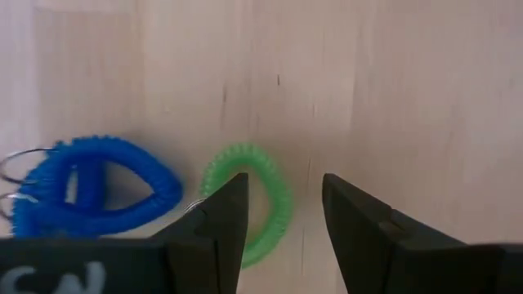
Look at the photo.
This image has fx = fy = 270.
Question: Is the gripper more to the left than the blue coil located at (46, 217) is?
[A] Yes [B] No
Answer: [B]

